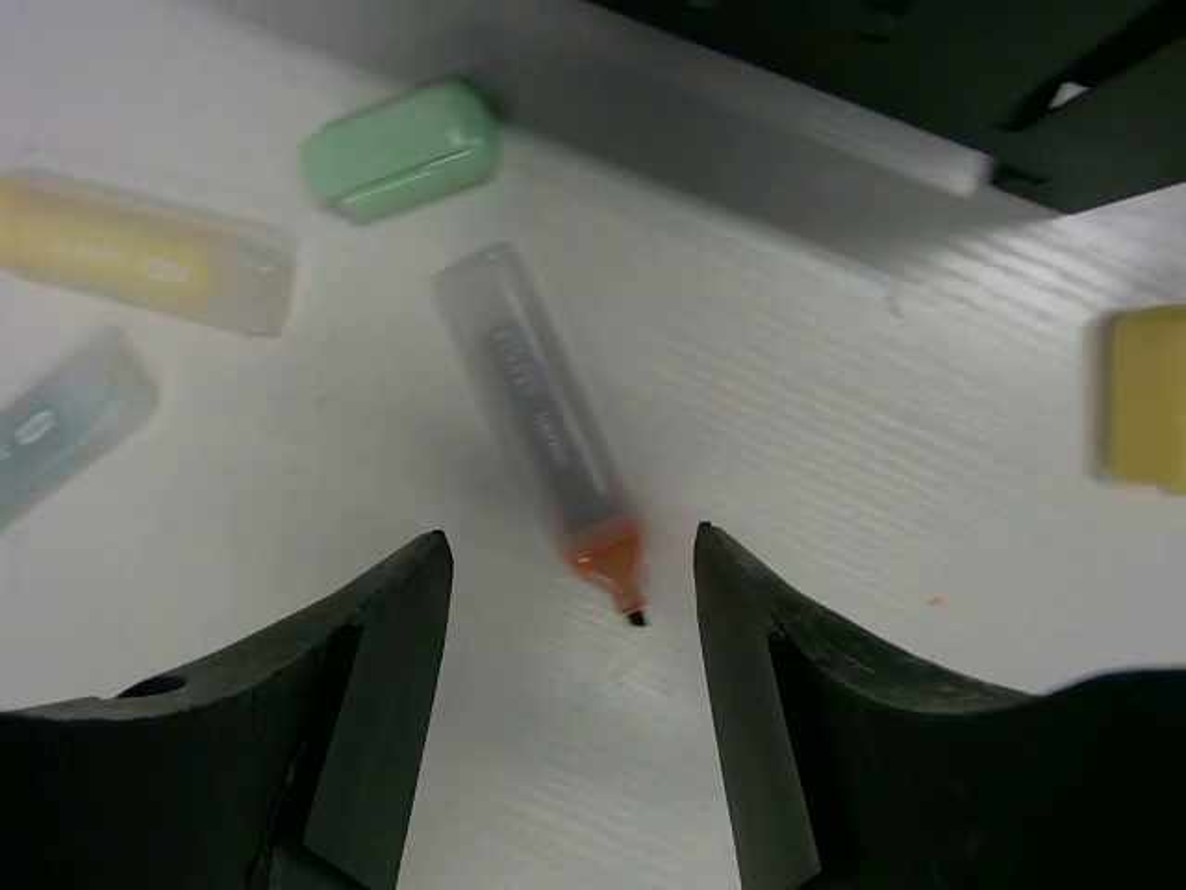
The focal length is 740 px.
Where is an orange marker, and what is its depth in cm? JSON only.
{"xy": [492, 305], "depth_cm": 18.5}
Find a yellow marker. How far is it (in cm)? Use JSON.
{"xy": [71, 232], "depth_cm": 18.4}
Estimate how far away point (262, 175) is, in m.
0.186
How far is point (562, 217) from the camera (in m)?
0.181
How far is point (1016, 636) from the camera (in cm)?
18.8
